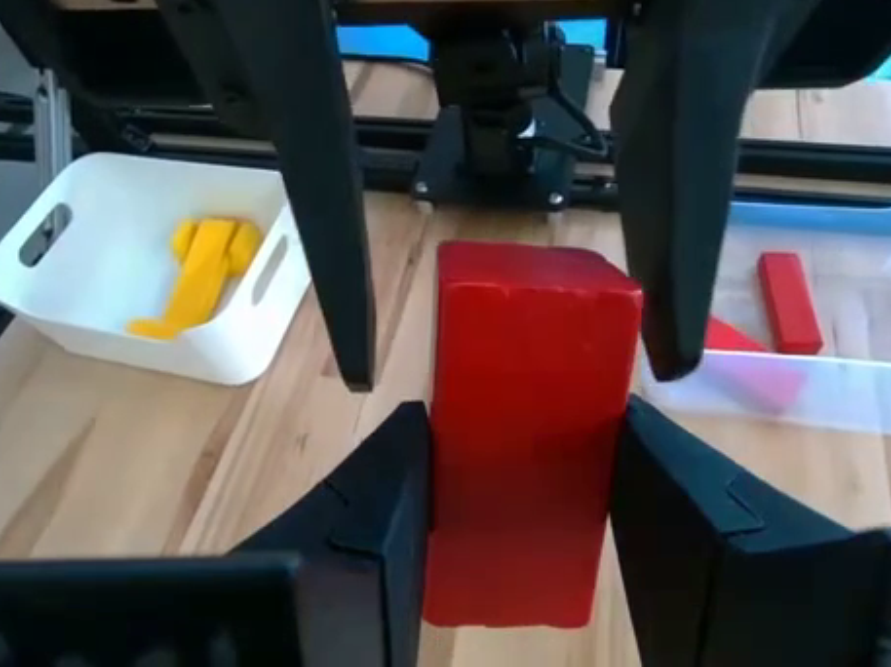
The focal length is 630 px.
The real-world width of the red bar block @ (541,307) is close to 2.7 cm.
The longest visible dimension of the red bar block @ (541,307) is 6.3 cm.
The red bar block @ (541,307) lies at roughly 9.1 cm from the camera.
